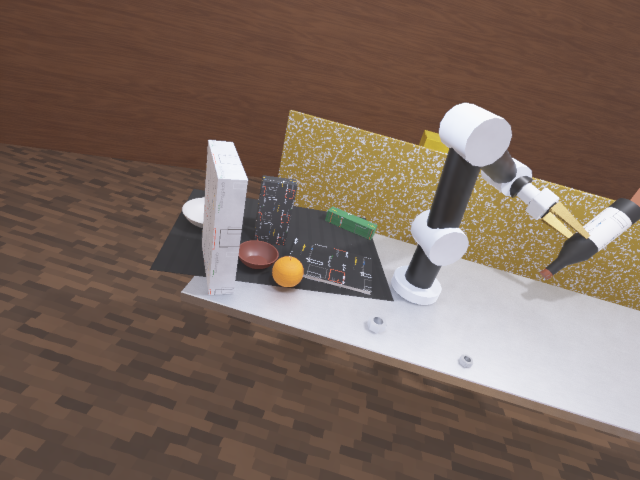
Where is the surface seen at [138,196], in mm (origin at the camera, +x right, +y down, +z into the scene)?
(-1325, -318, 2630)

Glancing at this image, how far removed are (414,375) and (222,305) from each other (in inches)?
52.33

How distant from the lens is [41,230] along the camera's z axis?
209.1 cm

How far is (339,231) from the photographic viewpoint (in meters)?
1.192

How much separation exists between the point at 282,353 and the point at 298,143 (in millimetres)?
986

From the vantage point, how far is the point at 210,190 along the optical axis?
30.58 inches

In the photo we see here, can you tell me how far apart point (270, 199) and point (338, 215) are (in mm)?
310

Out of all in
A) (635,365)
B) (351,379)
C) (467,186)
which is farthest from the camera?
(351,379)

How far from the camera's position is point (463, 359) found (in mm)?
807

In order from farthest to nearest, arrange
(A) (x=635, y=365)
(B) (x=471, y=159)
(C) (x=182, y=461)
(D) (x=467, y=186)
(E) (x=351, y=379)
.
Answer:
(E) (x=351, y=379) → (C) (x=182, y=461) → (A) (x=635, y=365) → (D) (x=467, y=186) → (B) (x=471, y=159)

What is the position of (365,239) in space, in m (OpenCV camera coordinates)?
(0.150, -0.002, 1.186)

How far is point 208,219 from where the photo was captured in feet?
2.673

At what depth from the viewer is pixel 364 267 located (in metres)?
1.028

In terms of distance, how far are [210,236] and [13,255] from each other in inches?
69.08

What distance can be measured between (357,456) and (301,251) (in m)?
0.919

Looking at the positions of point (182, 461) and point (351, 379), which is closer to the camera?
point (182, 461)

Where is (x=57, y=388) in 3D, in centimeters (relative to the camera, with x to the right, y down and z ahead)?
(-99.7, 56.4, 136.9)

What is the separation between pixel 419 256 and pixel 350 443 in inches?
36.84

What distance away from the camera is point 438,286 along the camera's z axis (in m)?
0.990

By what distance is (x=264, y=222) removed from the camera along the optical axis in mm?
995

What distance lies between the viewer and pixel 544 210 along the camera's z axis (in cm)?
105.4

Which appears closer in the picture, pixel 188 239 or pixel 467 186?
pixel 467 186
